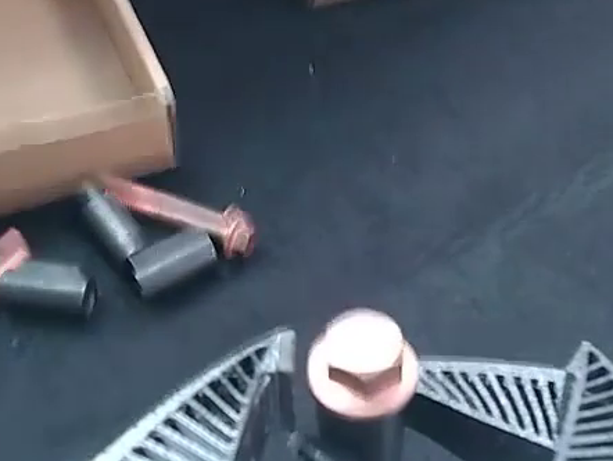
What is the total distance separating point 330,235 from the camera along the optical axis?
291 mm

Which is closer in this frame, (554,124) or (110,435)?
(110,435)

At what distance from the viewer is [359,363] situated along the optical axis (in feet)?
0.329

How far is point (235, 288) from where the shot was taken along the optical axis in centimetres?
27.3

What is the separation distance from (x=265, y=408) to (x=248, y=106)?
235mm

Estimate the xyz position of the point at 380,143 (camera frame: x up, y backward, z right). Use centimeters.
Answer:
(4.4, -32.2, 3.8)

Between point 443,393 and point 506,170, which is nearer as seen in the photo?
point 443,393

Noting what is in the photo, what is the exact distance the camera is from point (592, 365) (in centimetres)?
10.0

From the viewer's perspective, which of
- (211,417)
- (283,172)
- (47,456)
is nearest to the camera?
(211,417)

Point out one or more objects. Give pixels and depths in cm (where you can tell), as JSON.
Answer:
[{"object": "box wall", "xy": [35, 164]}, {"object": "dark sleeve", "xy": [362, 439], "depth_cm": 10.5}]

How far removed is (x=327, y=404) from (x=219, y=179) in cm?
21.1

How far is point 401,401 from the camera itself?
0.336 ft

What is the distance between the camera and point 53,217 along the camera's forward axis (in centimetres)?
28.0

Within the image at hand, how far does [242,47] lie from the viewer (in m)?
0.347

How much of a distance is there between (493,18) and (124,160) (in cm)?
23.5

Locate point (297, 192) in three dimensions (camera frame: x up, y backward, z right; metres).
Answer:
(0.018, -0.302, -0.004)

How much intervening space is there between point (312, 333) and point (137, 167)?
0.357 feet

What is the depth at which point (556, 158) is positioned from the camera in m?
0.328
